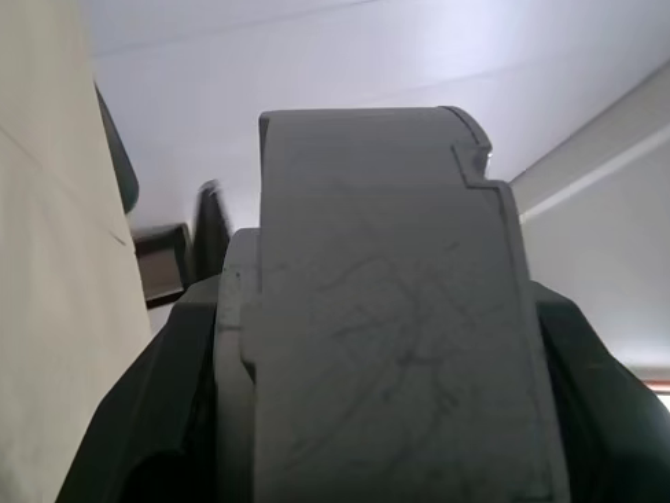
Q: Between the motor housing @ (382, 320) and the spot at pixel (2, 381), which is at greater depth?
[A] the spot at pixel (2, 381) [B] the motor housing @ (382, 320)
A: [A]
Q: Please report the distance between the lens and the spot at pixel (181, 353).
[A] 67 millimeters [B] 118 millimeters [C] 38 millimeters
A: [A]
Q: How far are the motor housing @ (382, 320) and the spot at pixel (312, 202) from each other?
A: 19 millimeters.
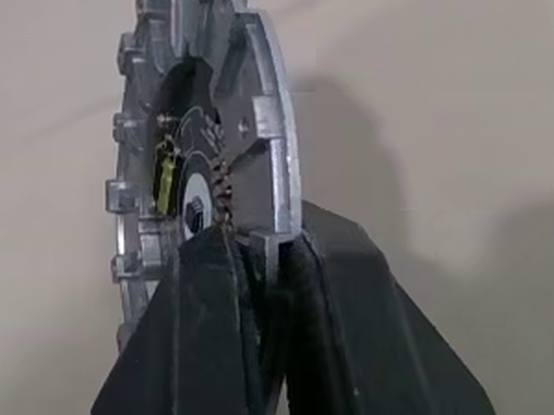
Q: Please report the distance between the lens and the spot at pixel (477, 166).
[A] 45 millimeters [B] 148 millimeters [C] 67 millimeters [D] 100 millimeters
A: [B]
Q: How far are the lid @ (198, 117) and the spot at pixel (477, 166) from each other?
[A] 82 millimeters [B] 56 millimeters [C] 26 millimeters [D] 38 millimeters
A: [B]
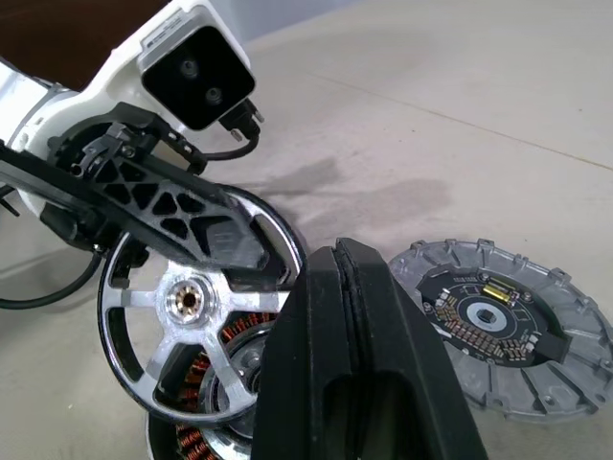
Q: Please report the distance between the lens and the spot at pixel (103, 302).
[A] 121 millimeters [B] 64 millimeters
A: [A]
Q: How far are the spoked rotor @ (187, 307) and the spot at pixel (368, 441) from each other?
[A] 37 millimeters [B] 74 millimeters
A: [B]
